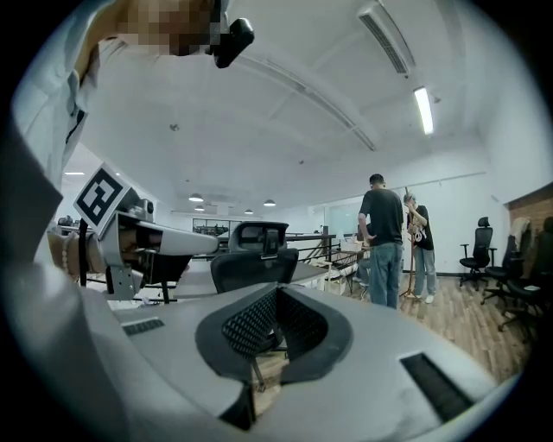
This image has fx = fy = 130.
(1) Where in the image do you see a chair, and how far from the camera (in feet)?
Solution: x=255, y=258, 2ft
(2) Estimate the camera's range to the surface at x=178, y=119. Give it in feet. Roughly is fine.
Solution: 7
